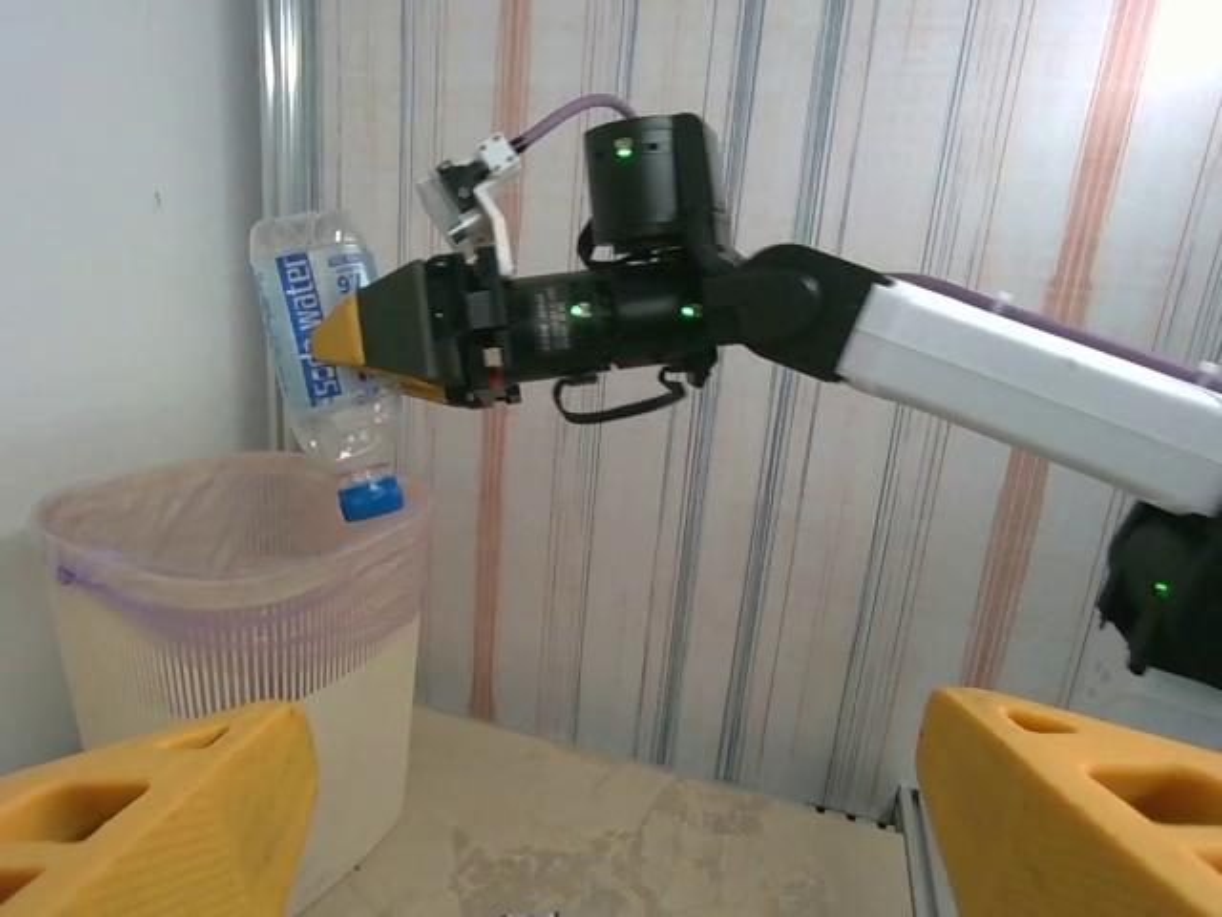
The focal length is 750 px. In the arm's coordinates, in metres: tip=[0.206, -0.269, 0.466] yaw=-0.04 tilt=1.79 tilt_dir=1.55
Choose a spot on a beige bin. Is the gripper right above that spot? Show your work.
Beige bin: at (214, 583)
Spot straight below the gripper: below the picture
Error right in the picture: about -0.229 m
Error up in the picture: about 0.328 m
Picture right, in the arm's axes = (cos(yaw), sin(yaw)) = (cos(-0.04), sin(-0.04)) = (0.999, -0.040)
Picture up, in the arm's axes = (-sin(yaw), cos(yaw)) = (0.040, 0.999)
Move = error right * picture right + error up * picture up = -0.229 * (0.999, -0.040) + 0.328 * (0.040, 0.999) = (-0.216, 0.337) m
Target = tip + move = (0.206, -0.269) + (-0.216, 0.337) = (-0.010, 0.068) m
Length of the move = sqrt((-0.216)^2 + 0.337^2) = 0.400 m
Lined up (within 0.02 m)? 0.400 >= 0.02, so no
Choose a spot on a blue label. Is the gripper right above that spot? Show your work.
Blue label: at (302, 300)
Spot straight below the gripper: below the picture
Error right in the picture: about -0.161 m
Error up in the picture: about 0.306 m
Picture right, in the arm's axes = (cos(yaw), sin(yaw)) = (cos(-0.04), sin(-0.04)) = (0.999, -0.040)
Picture up, in the arm's axes = (-sin(yaw), cos(yaw)) = (0.040, 0.999)
Move = error right * picture right + error up * picture up = -0.161 * (0.999, -0.040) + 0.306 * (0.040, 0.999) = (-0.149, 0.312) m
Target = tip + move = (0.206, -0.269) + (-0.149, 0.312) = (0.057, 0.043) m
Length of the move = sqrt((-0.149)^2 + 0.312^2) = 0.346 m
Lined up (within 0.02 m)? 0.346 >= 0.02, so no
